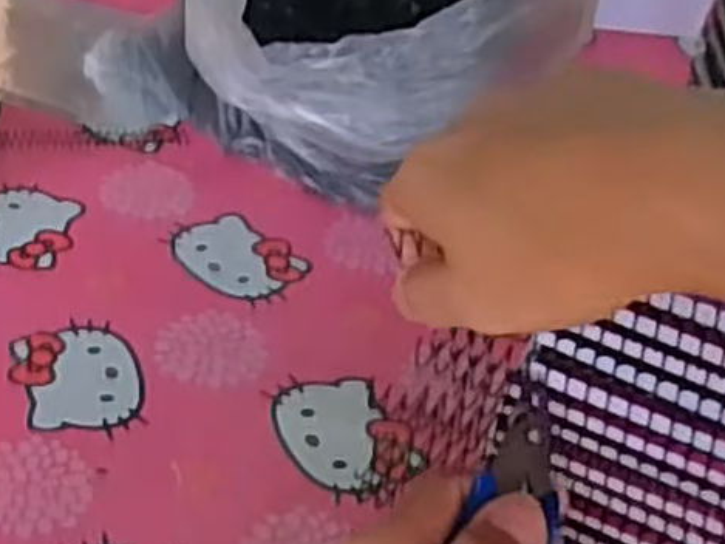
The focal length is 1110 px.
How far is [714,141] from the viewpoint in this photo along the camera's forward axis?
9.91 inches

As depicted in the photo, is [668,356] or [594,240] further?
[668,356]

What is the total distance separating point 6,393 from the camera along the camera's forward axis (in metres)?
0.620

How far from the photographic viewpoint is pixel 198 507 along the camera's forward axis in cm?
58.4

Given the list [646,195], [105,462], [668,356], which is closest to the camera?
[646,195]

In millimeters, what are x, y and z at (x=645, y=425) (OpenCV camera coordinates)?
(86, 47, 358)

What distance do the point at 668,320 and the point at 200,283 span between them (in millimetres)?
430

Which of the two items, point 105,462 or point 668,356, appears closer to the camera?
point 668,356

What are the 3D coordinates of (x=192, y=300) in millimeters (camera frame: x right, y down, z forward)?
(-109, 18, 705)

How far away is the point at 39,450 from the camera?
1.950ft

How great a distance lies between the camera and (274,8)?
0.790 meters

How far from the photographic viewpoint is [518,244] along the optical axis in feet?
0.945

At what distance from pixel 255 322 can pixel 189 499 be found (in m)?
0.144

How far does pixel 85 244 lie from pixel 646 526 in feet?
1.482

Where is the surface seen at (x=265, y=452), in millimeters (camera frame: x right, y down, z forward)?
(-54, 99, 619)

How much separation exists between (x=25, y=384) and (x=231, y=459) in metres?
0.129

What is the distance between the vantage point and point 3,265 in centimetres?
70.2

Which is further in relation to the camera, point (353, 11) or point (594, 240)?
point (353, 11)

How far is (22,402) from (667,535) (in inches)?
14.60

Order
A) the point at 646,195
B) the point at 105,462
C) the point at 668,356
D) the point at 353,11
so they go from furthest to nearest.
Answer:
the point at 353,11
the point at 105,462
the point at 668,356
the point at 646,195

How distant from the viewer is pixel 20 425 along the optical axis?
604mm

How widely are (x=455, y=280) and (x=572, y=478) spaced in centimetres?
11.1

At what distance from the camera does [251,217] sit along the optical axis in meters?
0.775
